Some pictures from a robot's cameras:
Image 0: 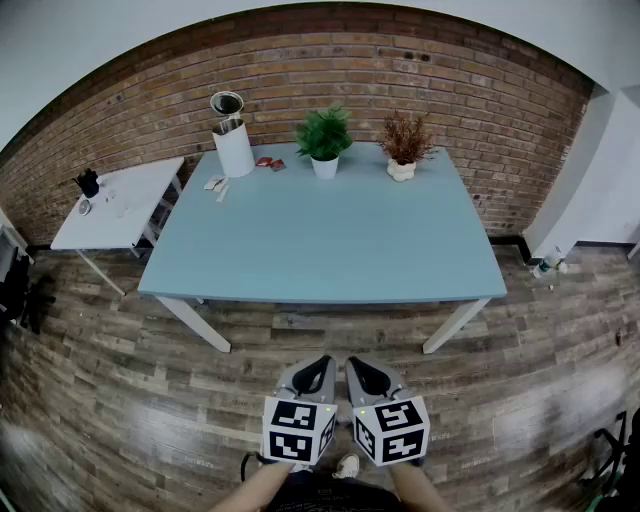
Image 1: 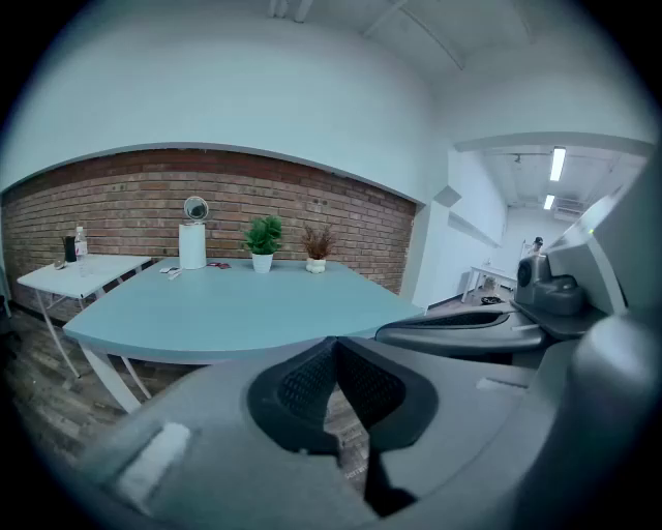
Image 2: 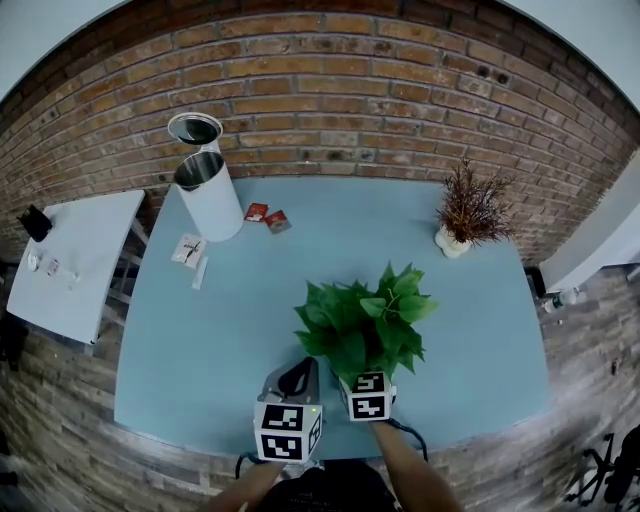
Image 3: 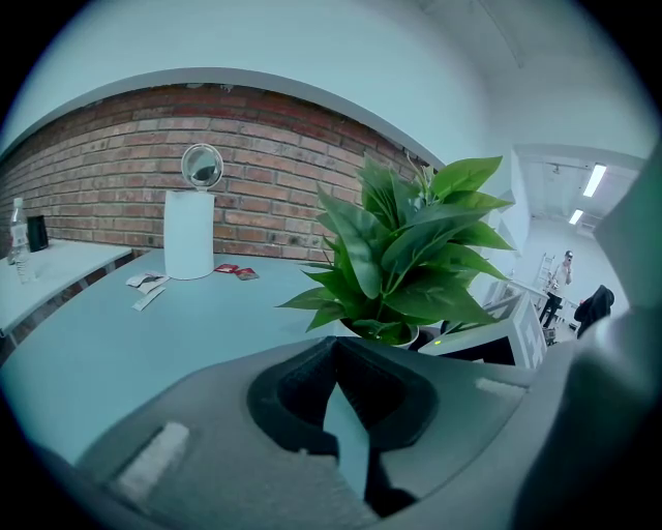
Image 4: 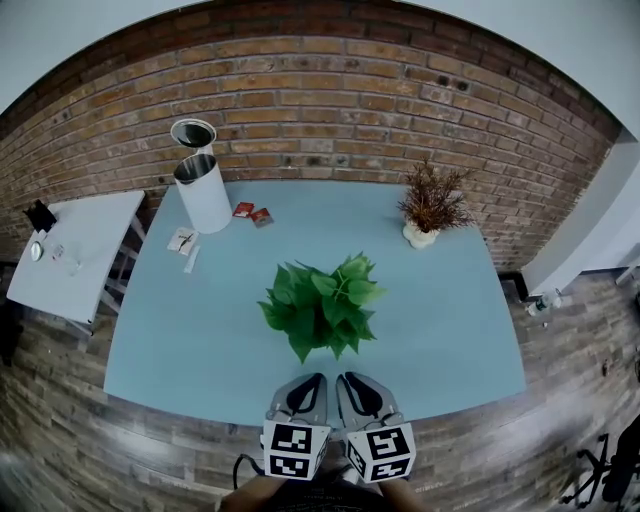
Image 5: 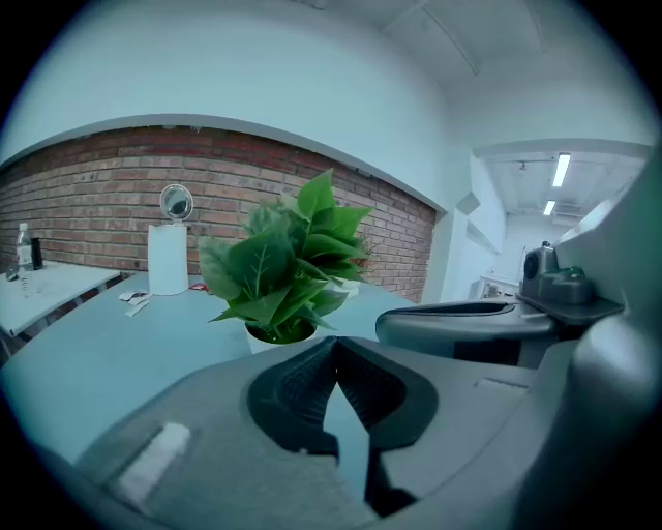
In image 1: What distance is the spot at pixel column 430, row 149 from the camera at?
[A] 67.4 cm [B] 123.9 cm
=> B
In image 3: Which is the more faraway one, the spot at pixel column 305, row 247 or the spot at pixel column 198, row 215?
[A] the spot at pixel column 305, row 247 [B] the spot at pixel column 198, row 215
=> A
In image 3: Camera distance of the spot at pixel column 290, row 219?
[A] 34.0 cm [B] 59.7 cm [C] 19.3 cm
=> B
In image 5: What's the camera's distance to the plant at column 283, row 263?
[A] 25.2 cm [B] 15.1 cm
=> B
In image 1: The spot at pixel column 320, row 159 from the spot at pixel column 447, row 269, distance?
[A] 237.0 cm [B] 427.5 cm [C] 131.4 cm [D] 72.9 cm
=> A
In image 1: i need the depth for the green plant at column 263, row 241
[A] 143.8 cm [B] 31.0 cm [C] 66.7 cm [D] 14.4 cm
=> C
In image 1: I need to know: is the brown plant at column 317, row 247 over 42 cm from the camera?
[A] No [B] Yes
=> B
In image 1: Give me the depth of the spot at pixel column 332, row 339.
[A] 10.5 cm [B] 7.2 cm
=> A
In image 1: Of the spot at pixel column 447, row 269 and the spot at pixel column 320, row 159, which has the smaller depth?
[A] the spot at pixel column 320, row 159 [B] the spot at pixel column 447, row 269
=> A
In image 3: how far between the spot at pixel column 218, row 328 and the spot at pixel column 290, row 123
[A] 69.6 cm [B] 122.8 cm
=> A
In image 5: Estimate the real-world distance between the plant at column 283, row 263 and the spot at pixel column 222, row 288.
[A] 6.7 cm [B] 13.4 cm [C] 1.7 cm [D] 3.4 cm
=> A
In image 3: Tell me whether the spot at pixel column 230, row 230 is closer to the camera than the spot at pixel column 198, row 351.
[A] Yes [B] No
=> B
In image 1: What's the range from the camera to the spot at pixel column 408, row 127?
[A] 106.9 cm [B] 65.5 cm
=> A
